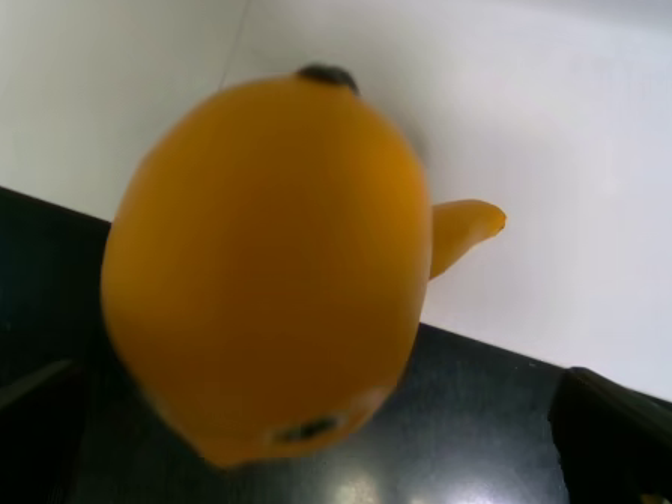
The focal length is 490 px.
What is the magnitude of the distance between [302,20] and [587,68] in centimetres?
11.7

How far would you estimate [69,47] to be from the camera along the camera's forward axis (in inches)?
8.64

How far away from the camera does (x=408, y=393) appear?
28.7 cm

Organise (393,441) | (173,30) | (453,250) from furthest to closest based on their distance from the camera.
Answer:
(393,441) → (173,30) → (453,250)

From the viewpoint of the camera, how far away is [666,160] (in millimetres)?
197

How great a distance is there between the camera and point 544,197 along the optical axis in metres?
0.198

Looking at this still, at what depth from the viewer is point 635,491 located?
81 mm

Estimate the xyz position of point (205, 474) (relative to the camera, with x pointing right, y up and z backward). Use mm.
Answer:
(-79, -134, -287)

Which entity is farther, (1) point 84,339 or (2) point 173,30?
(1) point 84,339

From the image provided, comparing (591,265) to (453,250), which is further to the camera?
(591,265)

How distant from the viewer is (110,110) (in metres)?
0.215

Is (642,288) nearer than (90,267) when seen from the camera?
Yes

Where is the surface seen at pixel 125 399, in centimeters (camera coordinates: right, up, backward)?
(-13.2, -9.3, -29.5)

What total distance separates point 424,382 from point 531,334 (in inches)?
4.14

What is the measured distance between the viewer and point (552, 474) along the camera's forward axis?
0.278 metres

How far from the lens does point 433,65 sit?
20.5cm

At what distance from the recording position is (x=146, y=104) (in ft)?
0.704

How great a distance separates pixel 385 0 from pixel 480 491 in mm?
257

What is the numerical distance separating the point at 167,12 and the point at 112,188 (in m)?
0.085

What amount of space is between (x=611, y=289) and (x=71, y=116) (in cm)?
24.2

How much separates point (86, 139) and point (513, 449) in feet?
0.905

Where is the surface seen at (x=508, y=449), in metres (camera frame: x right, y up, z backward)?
(0.096, -0.110, -0.281)

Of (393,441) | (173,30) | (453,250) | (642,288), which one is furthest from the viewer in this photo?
(393,441)
